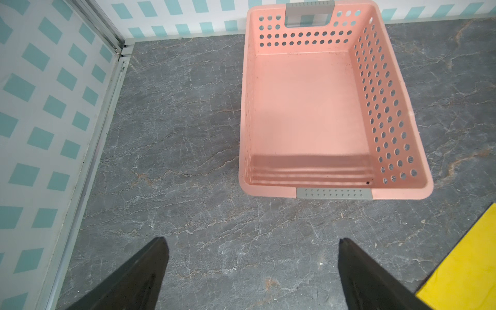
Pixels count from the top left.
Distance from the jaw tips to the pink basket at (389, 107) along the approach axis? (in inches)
Around 7.1 in to go.

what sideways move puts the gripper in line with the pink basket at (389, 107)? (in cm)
19.7 cm right, approximately.

